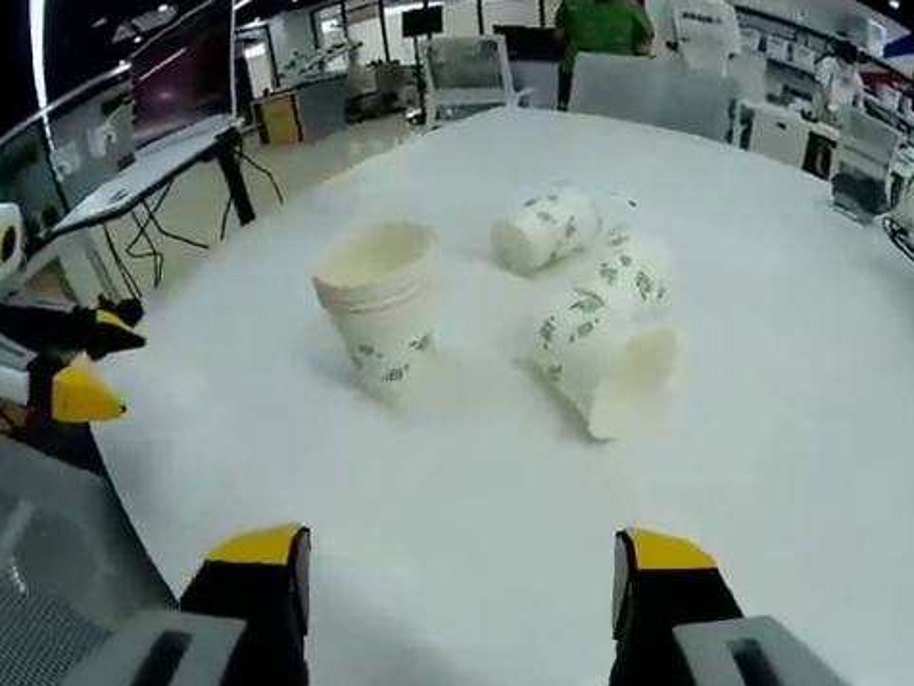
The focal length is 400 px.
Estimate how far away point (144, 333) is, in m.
0.37
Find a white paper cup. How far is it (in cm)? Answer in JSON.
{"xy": [377, 287], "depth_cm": 19.9}
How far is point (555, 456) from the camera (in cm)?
22.6
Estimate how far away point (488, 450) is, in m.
0.23
